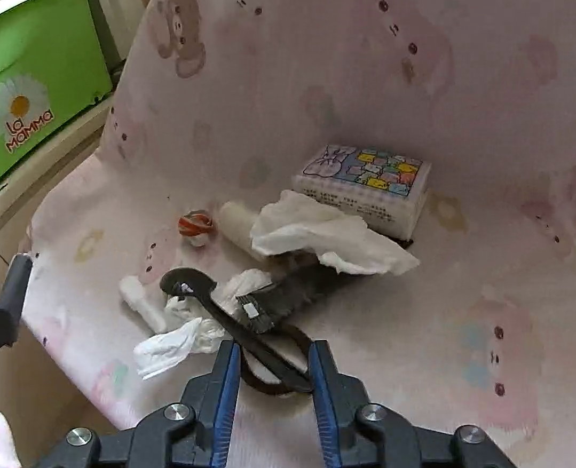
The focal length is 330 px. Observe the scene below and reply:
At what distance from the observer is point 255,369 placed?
0.14 meters

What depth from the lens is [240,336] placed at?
5.41 inches

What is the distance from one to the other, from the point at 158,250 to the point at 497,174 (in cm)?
23.3

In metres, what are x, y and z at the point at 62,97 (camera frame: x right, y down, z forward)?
(-0.383, -0.249, 0.434)

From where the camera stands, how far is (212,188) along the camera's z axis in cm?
25.2

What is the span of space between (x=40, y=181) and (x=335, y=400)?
52.1 cm

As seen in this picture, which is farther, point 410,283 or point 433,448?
point 410,283

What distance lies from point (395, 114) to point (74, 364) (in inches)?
9.80

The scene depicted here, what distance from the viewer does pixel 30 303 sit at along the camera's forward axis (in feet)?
0.64

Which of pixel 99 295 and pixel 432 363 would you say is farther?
pixel 99 295

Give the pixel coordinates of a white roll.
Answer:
(140, 298)

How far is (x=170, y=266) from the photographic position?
19.8 cm

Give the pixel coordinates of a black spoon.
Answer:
[187,285]

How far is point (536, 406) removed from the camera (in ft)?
0.33

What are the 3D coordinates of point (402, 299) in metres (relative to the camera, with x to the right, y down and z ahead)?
(0.057, 0.031, 0.154)

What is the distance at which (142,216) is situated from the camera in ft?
0.80

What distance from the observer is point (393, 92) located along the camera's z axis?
0.18 metres

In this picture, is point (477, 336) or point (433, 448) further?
point (477, 336)

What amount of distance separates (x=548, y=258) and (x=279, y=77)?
214 millimetres
